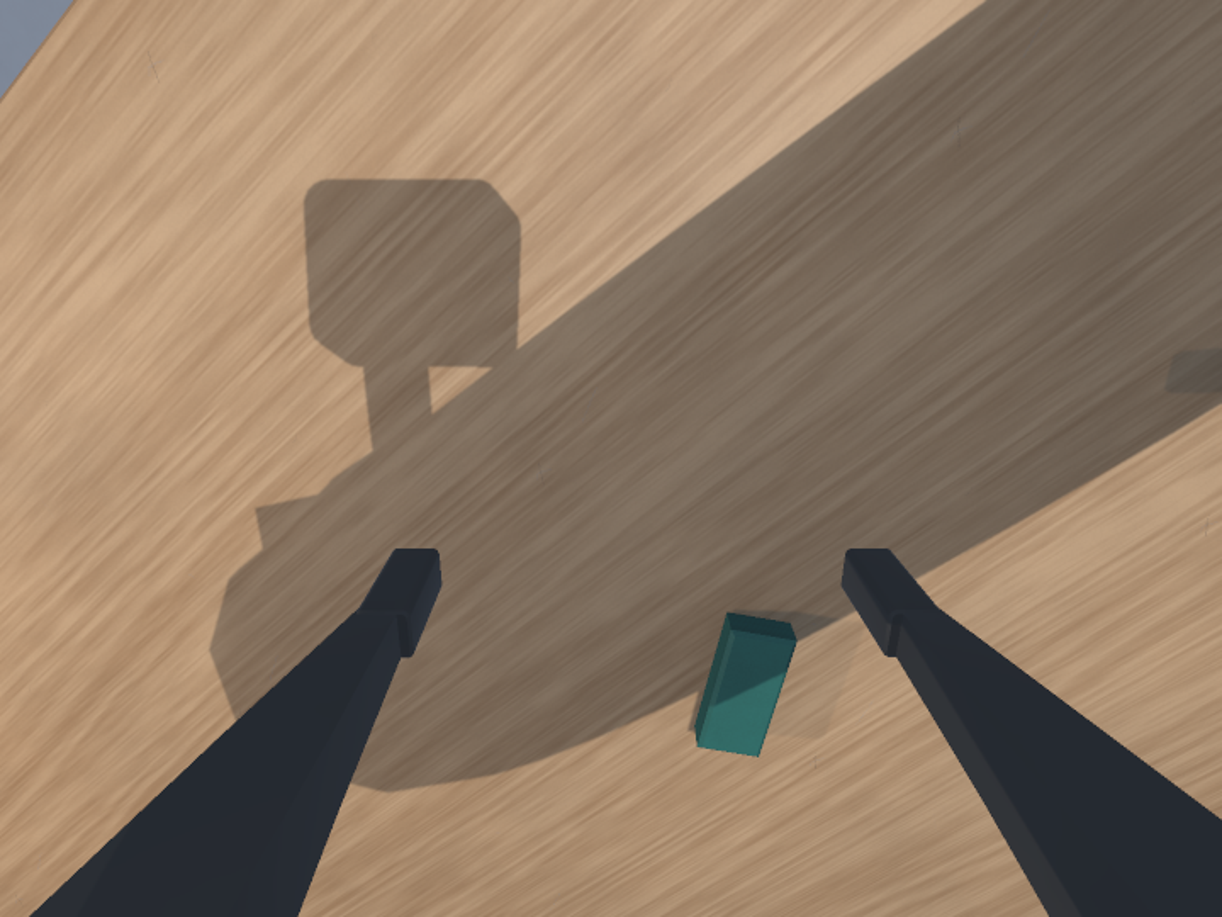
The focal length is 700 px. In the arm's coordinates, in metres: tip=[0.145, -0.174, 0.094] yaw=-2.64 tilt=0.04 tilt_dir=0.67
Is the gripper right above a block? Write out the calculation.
Block: at (744, 683)
Spot straight below the gripper: (637, 430)
Gap right in the picture ≈ 0.038 m
Gap up in the picture ≈ -0.083 m
Picture right, in the arm's axes = (cos(yaw), sin(yaw)) = (cos(-2.64), sin(-2.64)) = (-0.877, -0.481)
Picture up, in the arm's axes = (-sin(yaw), cos(yaw)) = (0.481, -0.877)
Move = gap right × picture right + gap up × picture up = 0.038 × (-0.877, -0.481) + (-0.083) × (0.481, -0.877) = (-0.073, 0.055) m
Goal = tip + move = (0.145, -0.174) + (-0.073, 0.055) = (0.072, -0.119) m
Distance to move = √((-0.073)² + 0.055²) = 0.091 m
Lined up (within 0.02 m)? 0.091 ≥ 0.02, so no
